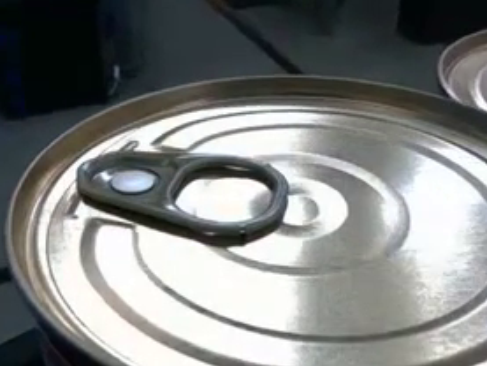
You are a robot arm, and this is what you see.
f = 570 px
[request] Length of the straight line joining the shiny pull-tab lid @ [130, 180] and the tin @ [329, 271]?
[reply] Roughly 1.4 inches.
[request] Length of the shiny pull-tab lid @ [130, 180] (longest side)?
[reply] Roughly 1.3 inches.
